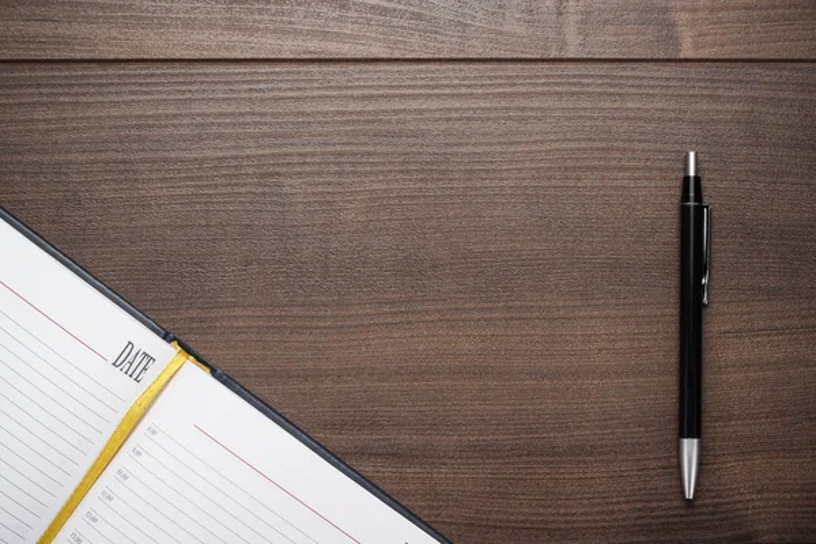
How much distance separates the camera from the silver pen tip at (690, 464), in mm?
516 mm.

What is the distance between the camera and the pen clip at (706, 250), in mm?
It's roughly 518 mm from the lens.

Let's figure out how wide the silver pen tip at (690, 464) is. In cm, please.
I'd say 0.8 cm.

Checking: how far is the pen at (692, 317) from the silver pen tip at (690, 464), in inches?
My estimate is 2.3 in.

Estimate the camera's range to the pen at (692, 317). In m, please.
0.513 m or so.

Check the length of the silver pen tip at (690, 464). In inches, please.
Around 1.0 in, longest side.

